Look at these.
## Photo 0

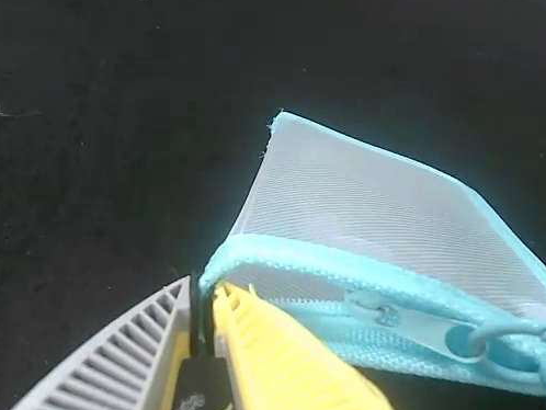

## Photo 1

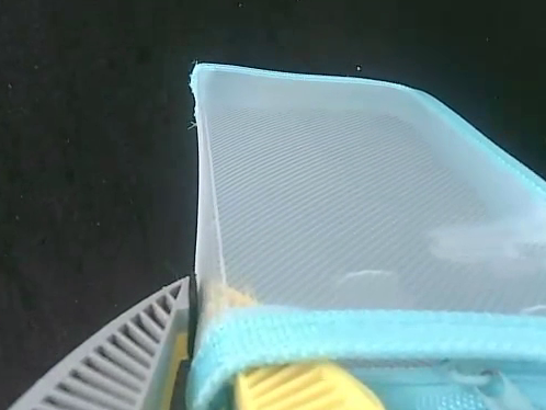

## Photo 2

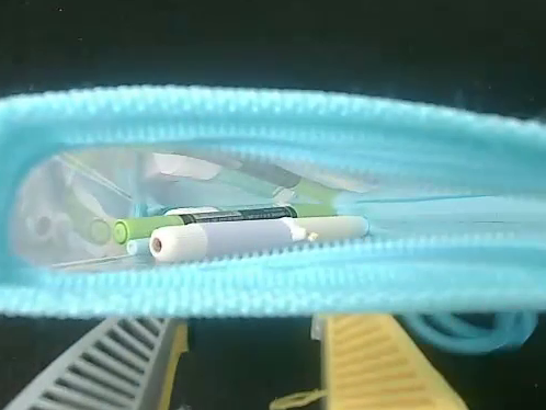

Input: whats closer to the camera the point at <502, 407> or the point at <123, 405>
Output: point at <123, 405>
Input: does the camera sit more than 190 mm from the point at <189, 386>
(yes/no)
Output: yes
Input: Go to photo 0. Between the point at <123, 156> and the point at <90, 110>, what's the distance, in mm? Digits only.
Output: 50
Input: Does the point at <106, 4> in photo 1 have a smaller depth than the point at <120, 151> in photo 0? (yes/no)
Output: no
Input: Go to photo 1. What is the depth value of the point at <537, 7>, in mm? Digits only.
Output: 322
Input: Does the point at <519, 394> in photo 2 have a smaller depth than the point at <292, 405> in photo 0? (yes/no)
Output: no
